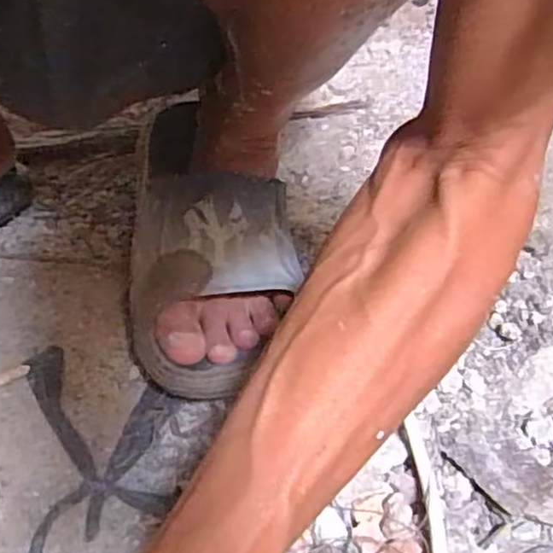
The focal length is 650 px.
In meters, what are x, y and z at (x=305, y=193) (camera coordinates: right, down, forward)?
(0.029, -0.074, 0.616)

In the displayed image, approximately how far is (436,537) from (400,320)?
172 mm

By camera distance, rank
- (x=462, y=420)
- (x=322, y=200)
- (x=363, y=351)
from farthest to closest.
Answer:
1. (x=322, y=200)
2. (x=462, y=420)
3. (x=363, y=351)

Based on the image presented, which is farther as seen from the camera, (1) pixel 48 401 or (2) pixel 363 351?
(1) pixel 48 401

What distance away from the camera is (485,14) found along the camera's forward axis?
220 mm

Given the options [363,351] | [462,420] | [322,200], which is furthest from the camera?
[322,200]

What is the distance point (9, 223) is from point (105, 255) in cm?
9.5

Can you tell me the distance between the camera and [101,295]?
519 mm

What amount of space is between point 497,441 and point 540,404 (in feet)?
0.15

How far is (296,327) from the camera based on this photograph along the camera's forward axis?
261 mm

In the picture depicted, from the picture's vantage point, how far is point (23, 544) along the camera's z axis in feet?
1.23

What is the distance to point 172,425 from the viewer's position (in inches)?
16.84

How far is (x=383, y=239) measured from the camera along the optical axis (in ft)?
0.88

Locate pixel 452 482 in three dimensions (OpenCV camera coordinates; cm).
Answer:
(11.3, 13.3, 39.9)

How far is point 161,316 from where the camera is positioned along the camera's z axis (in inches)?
17.47

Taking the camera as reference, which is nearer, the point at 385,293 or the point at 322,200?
the point at 385,293

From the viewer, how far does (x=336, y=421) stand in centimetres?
23.4

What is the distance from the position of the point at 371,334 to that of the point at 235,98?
0.708ft

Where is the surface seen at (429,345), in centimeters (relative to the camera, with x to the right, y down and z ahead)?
(6.1, 2.8, 25.1)

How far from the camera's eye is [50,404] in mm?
438

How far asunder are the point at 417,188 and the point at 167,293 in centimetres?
22.5

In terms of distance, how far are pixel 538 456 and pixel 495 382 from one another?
60 mm

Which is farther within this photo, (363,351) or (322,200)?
(322,200)
